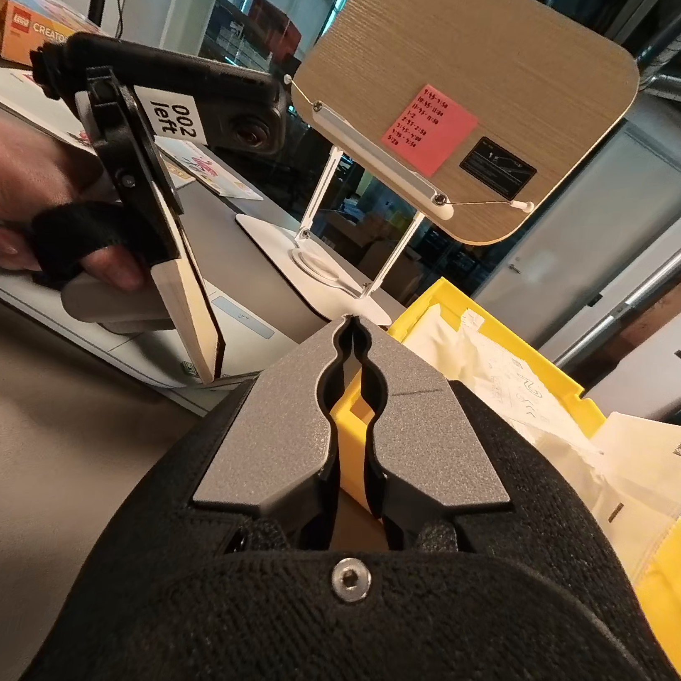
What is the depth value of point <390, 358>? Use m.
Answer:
Approximately 0.104 metres
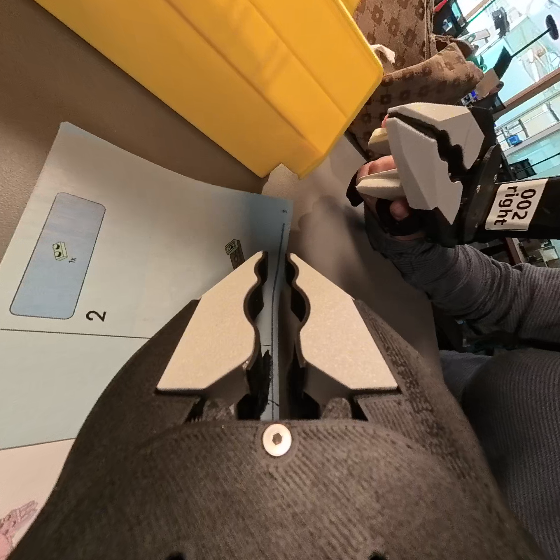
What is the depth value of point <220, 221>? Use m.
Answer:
Approximately 0.152 metres
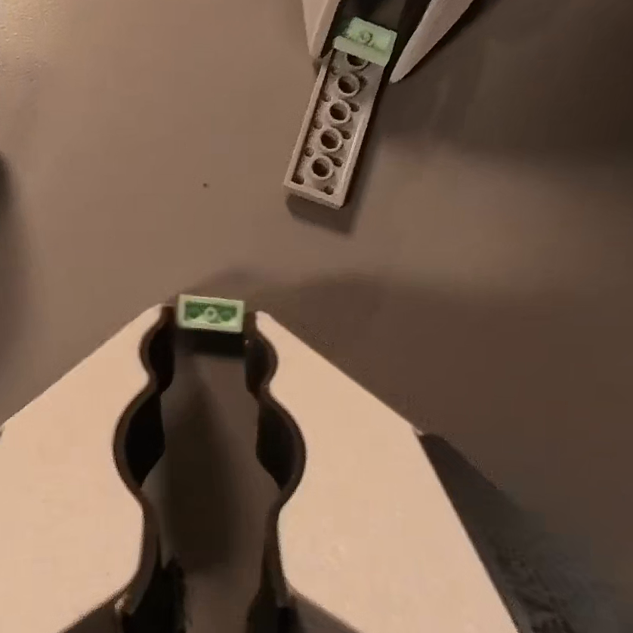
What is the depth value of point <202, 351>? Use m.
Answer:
Approximately 0.151 metres
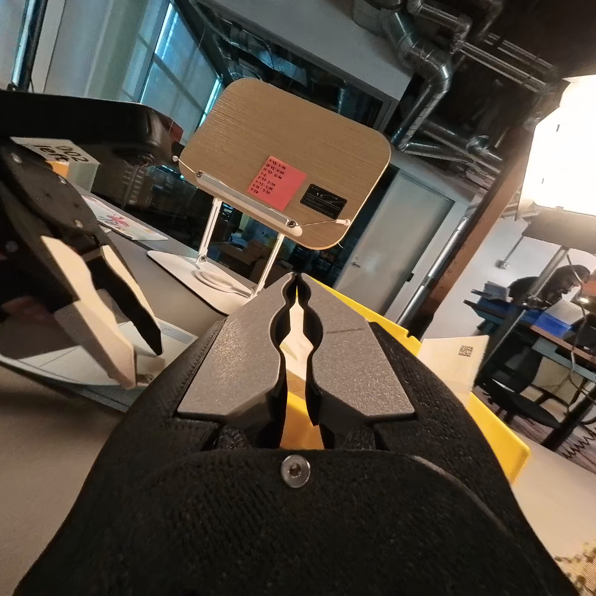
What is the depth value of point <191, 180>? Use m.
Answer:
Approximately 0.452 metres
